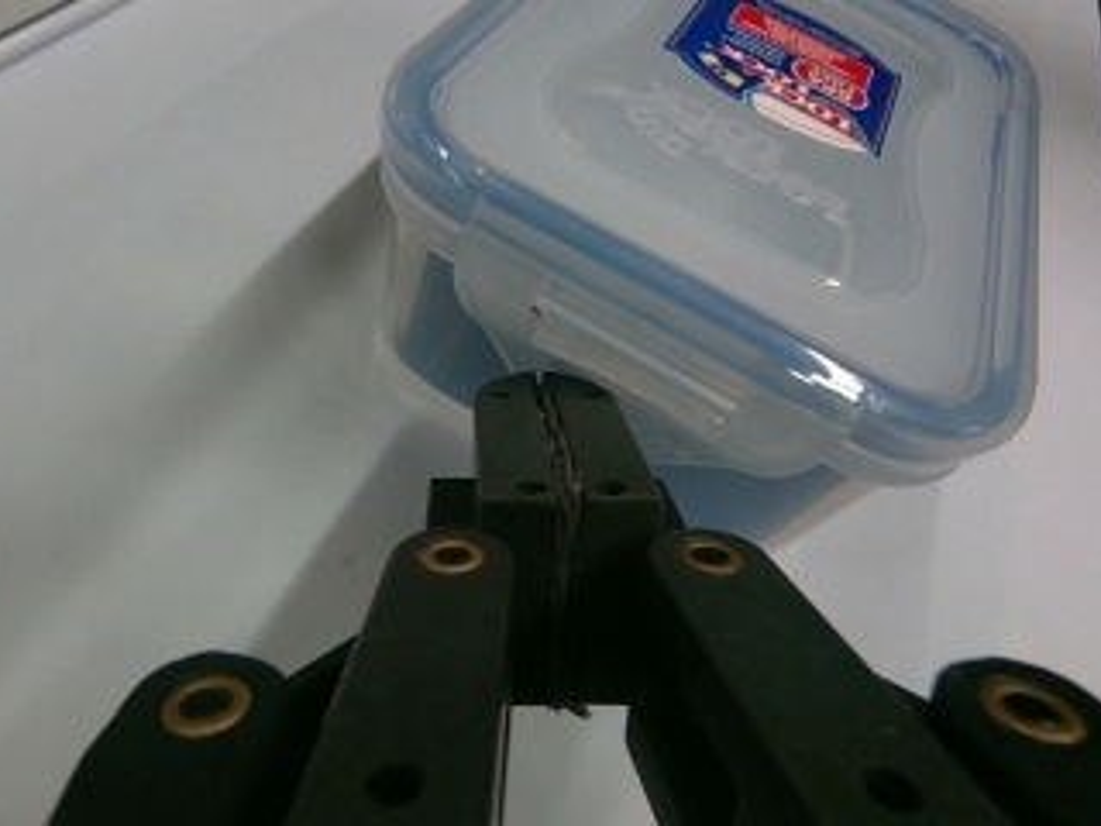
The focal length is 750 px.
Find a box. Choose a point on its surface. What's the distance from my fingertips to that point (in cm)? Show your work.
Where the fingertips would meet: pixel (532, 463), depth ≈ 11.4 cm
Box: pixel (707, 184), depth ≈ 10.2 cm
Ahead = object depth − fingertip depth = 10.2 − 11.4 = -1.2 cm
Right of the fingertips ≈ 2.3 cm
Down from the fingertips ≈ -3.9 cm
Distance = √(ahead² + right² + down²) = √((-1.2)² + 2.3² + (-3.9)²) = 4.7 cm
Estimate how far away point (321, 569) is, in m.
0.110
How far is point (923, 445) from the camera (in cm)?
9.0
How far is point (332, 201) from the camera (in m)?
0.152
